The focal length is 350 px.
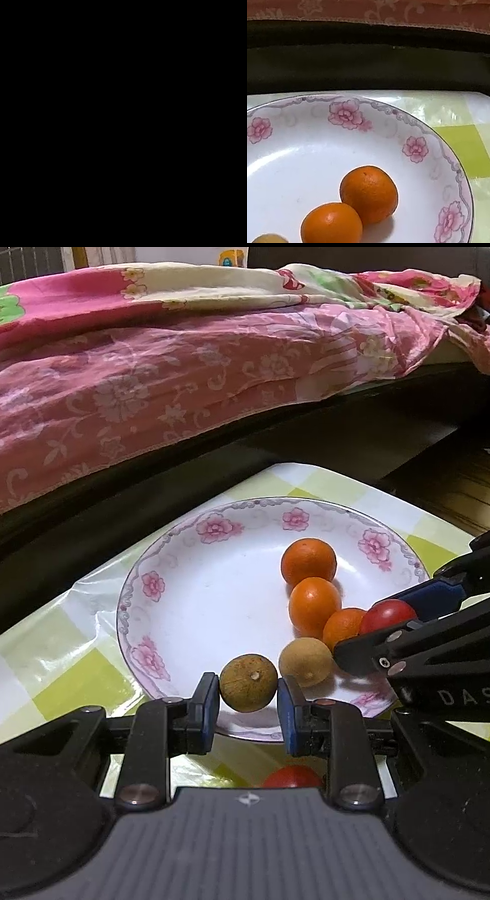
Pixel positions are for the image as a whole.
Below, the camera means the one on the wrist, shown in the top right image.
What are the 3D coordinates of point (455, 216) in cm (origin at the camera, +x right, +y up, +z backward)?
(4.8, -5.0, -18.1)

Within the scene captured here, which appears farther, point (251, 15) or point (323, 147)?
point (251, 15)

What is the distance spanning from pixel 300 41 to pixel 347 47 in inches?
1.60

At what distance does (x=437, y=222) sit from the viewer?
18.9cm

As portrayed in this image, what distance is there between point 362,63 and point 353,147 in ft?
0.278

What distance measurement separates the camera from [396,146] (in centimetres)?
23.9

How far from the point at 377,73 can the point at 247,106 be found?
0.115 metres

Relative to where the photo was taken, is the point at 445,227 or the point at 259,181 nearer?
the point at 445,227

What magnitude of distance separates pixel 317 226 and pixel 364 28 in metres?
0.183

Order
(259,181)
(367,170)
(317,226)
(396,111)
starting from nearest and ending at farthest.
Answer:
(317,226) < (367,170) < (259,181) < (396,111)

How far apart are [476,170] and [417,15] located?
5.38 inches

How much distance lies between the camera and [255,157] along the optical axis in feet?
0.771

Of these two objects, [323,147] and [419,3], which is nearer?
[323,147]

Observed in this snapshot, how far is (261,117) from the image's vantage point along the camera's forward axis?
24.4cm

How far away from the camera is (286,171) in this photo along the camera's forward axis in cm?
23.0

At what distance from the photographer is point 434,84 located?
31.0 centimetres

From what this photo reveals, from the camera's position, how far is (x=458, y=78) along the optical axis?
12.13 inches

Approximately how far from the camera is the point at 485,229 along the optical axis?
8.06 inches

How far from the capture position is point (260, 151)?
0.782 ft

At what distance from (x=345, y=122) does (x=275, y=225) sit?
0.305 ft

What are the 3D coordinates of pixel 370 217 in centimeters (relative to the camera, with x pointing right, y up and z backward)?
(0.2, -5.2, -18.4)

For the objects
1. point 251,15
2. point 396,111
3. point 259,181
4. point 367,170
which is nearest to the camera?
point 367,170

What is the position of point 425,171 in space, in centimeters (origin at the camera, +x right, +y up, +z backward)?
(3.7, -3.1, -21.9)
